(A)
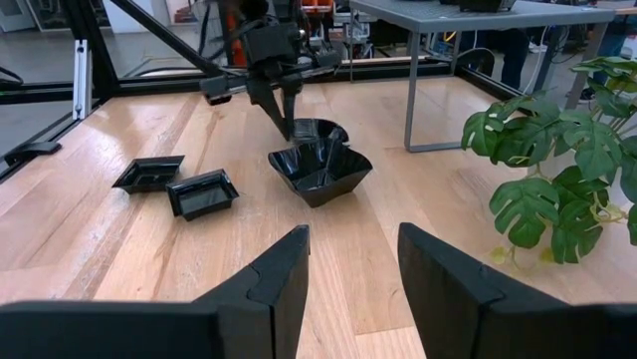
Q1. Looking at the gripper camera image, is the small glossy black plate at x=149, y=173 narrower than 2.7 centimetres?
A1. no

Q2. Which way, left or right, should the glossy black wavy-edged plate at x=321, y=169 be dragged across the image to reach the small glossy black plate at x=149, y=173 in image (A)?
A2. left

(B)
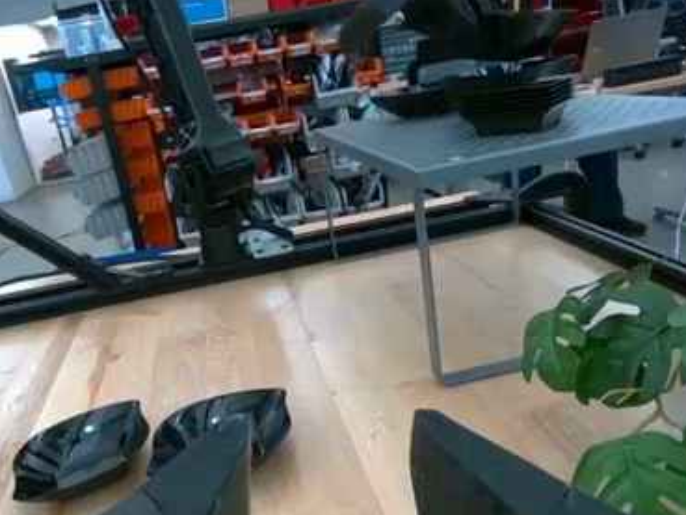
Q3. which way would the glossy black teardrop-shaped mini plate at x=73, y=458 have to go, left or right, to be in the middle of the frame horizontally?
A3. right

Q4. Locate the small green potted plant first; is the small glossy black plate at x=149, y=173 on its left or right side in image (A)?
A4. left

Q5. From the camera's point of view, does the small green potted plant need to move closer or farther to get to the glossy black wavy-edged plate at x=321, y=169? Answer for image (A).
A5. farther

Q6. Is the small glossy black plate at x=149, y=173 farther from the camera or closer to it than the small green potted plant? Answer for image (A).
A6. farther

